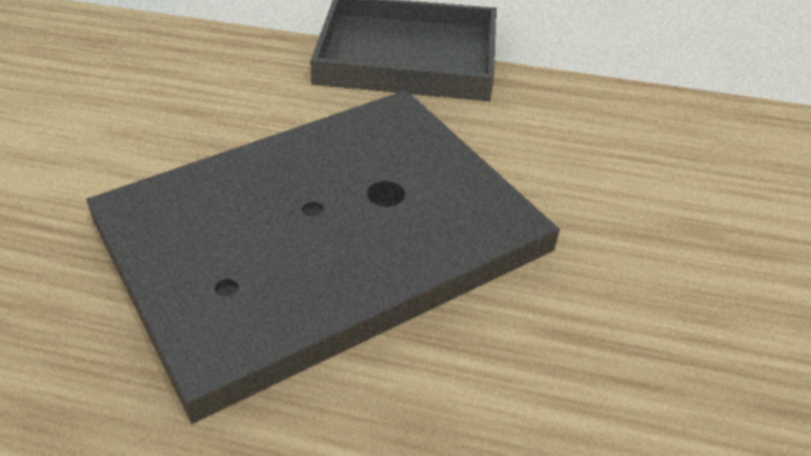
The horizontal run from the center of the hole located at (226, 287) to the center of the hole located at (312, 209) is 5 centimetres.
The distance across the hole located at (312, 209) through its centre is 1 centimetre.
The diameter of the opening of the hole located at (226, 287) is 1 centimetre.
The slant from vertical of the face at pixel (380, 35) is 90 deg.
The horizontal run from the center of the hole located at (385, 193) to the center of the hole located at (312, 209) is 3 centimetres.
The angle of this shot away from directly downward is 45 deg.
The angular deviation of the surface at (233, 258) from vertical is 90 deg.
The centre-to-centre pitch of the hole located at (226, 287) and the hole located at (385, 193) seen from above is 8 centimetres.
